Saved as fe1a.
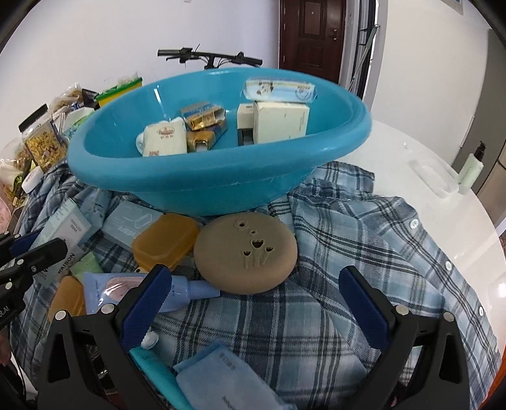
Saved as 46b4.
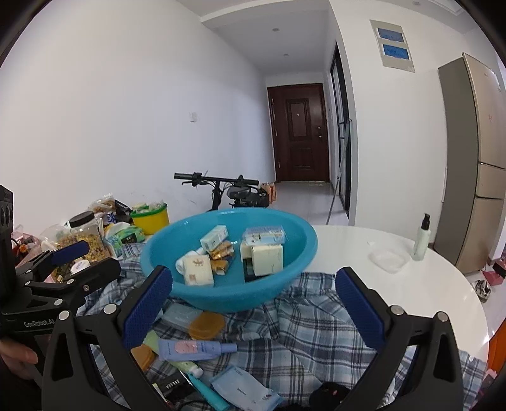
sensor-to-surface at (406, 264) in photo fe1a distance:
13.5 cm.
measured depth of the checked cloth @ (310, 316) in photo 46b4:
27.0 cm.
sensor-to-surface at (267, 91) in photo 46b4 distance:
368.4 cm.
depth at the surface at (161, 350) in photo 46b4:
19.4 cm.
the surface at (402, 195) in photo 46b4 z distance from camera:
130.8 cm.
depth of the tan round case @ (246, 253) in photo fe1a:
14.8 cm.
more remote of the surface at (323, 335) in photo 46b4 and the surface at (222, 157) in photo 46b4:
The surface at (222, 157) in photo 46b4.
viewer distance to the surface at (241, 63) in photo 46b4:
225.7 cm.
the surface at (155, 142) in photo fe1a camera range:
21.6 cm.
